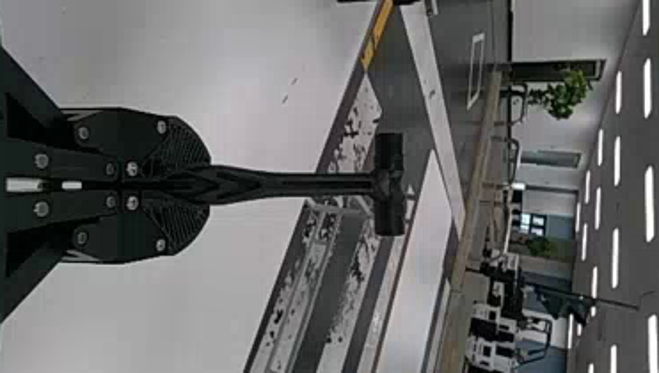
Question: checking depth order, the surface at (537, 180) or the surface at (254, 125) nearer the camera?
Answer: The surface at (254, 125)

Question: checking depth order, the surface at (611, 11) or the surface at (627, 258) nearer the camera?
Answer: The surface at (627, 258)

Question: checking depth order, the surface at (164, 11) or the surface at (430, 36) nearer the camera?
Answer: The surface at (164, 11)

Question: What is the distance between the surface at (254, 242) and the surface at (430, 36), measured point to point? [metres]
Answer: Approximately 4.00 m

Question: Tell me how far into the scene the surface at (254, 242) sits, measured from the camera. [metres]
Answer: Approximately 0.54 m

